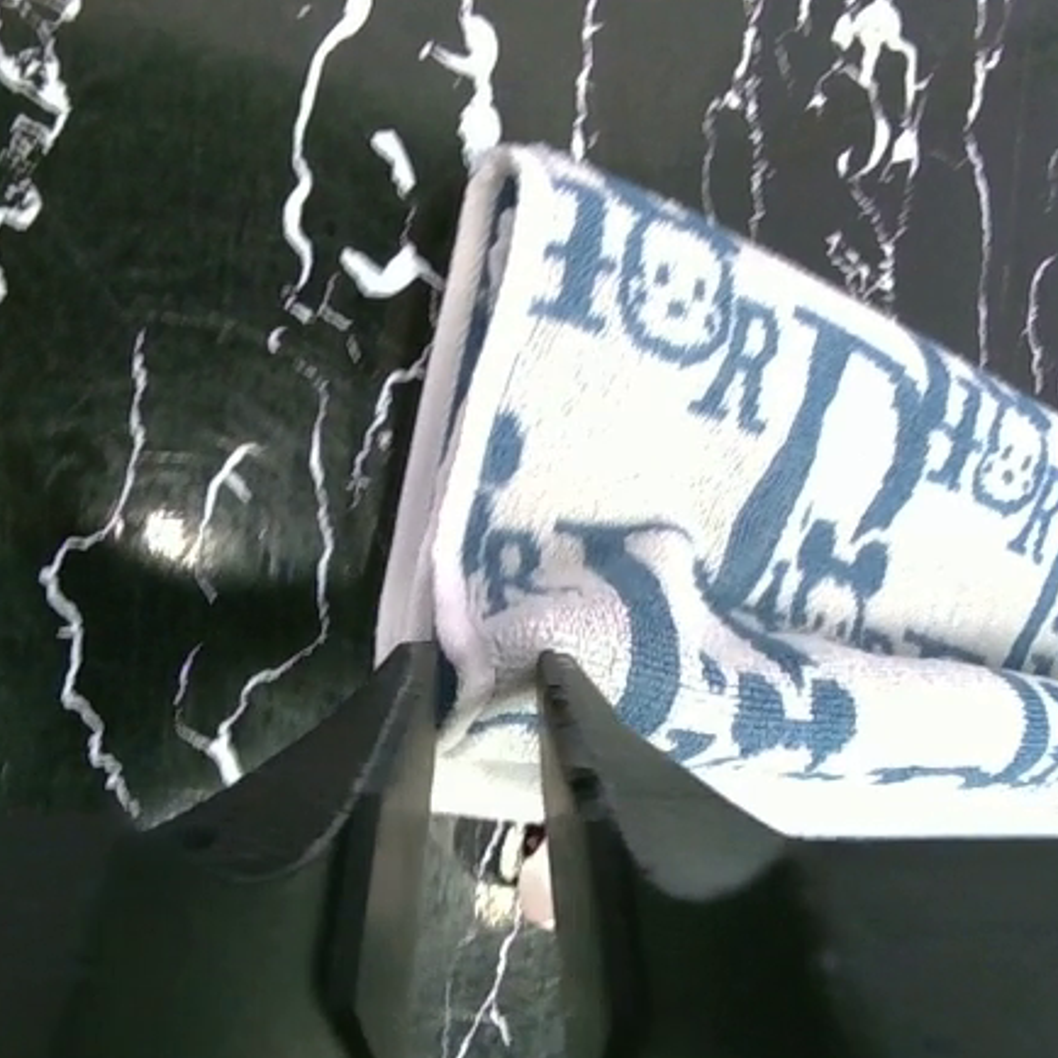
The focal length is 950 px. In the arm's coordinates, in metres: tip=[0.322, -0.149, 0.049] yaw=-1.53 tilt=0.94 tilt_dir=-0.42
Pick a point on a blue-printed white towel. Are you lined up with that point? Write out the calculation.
Blue-printed white towel: at (881, 596)
Going straight down, the gripper lands at: (486, 680)
Gap right in the image ≈ 0.120 m
Gap up in the image ≈ 0.007 m
Image right, in the arm's axes = (cos(yaw), sin(yaw)) = (cos(-1.53), sin(-1.53)) = (0.041, -0.999)
Image up, in the arm's axes = (-sin(yaw), cos(yaw)) = (0.999, 0.041)
Move = gap right × image right + gap up × image up = 0.120 × (0.041, -0.999) + 0.007 × (0.999, 0.041) = (0.012, -0.120) m
Goal = tip + move = (0.322, -0.149) + (0.012, -0.120) = (0.334, -0.269) m
Distance to move = √(0.012² + (-0.120)²) = 0.121 m
Lined up (within 0.02 m)? 0.121 ≥ 0.02, so no
